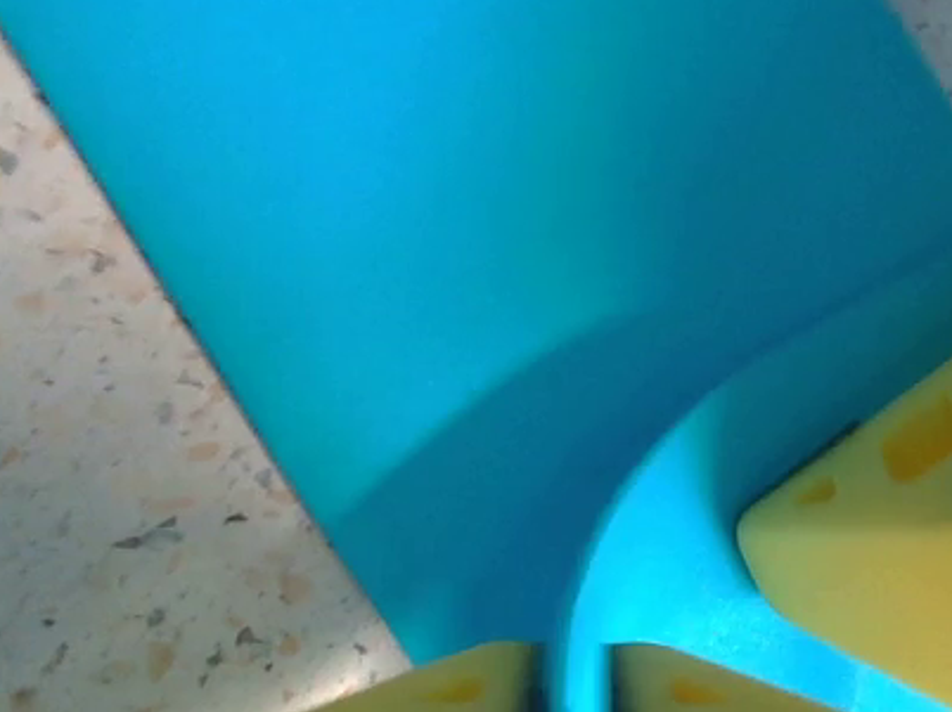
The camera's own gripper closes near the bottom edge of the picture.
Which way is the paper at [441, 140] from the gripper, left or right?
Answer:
left
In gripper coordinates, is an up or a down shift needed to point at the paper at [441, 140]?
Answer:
up
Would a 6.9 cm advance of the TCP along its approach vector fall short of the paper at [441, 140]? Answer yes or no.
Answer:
no
